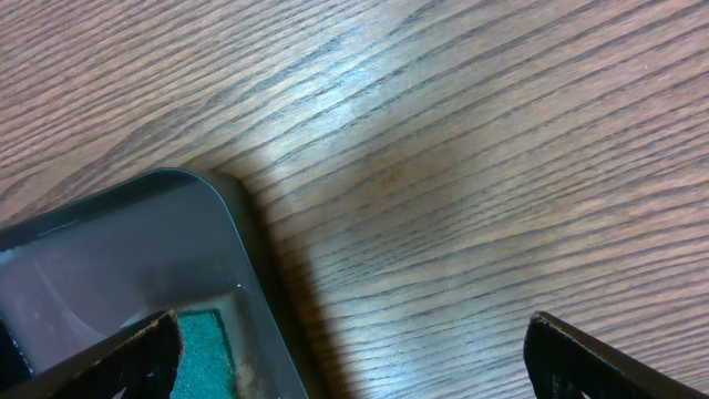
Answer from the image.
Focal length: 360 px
Tell me whether the black tray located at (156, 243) sits left of the fingers.
Answer: Yes
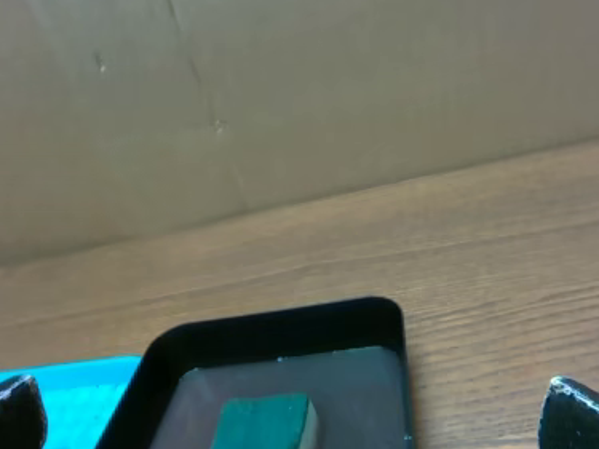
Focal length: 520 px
Tell me whether the black tray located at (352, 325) sits left of the fingers.
Answer: No
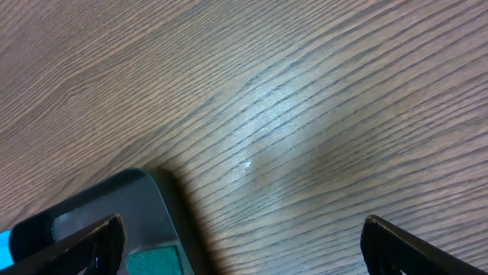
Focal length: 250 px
Tell me whether the green sponge sits left of the fingers.
Answer: Yes
